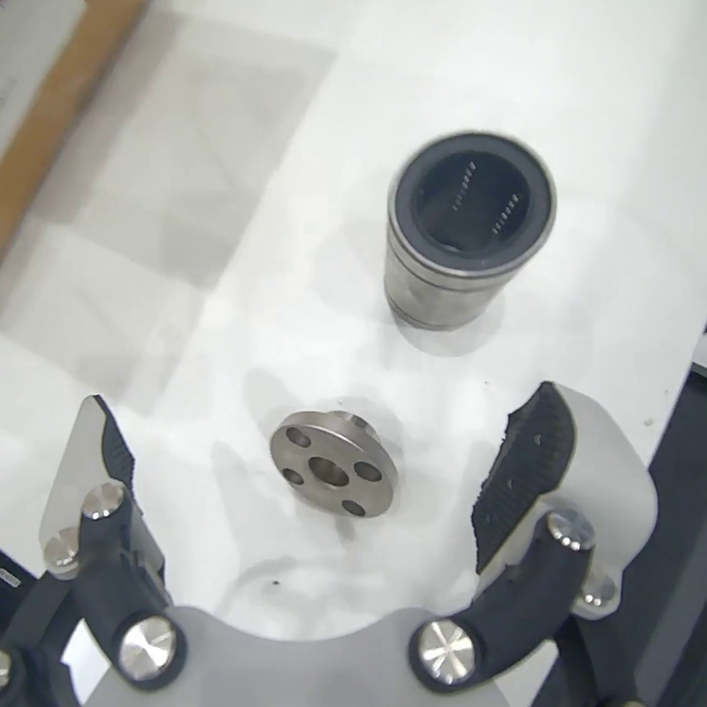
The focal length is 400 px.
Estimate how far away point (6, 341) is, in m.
0.23
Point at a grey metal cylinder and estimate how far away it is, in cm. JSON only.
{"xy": [473, 203], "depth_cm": 13.8}
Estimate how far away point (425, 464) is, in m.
0.18
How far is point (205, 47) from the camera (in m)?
0.23
